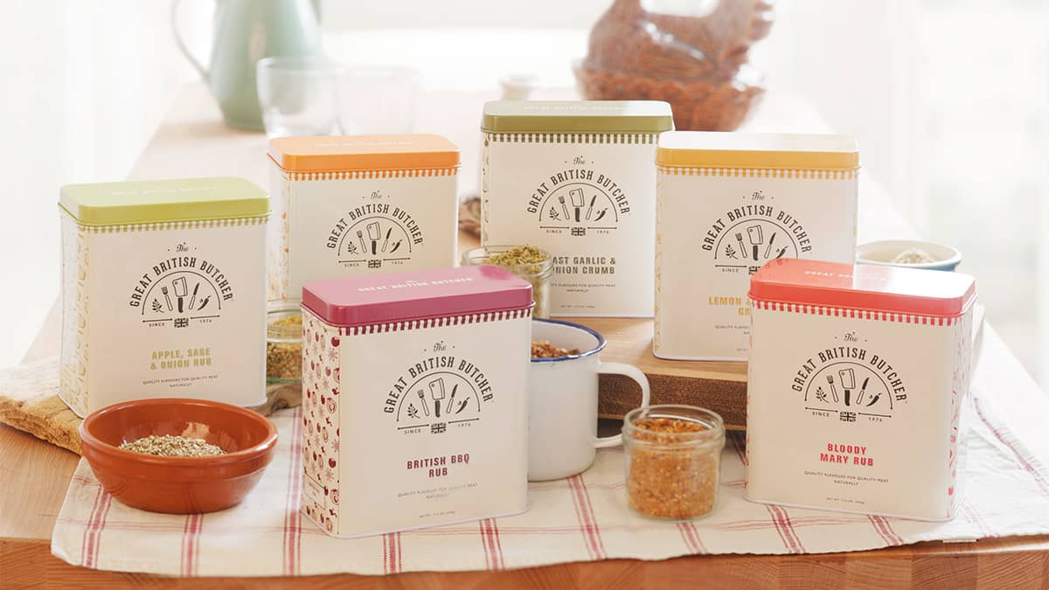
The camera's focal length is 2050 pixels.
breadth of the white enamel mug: 8.0 cm.
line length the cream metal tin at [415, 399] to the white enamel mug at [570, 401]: 10.4 cm.
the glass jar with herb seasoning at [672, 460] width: 4.6 cm.
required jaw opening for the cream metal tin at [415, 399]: 11.1 cm.
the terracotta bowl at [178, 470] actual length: 9.2 cm.
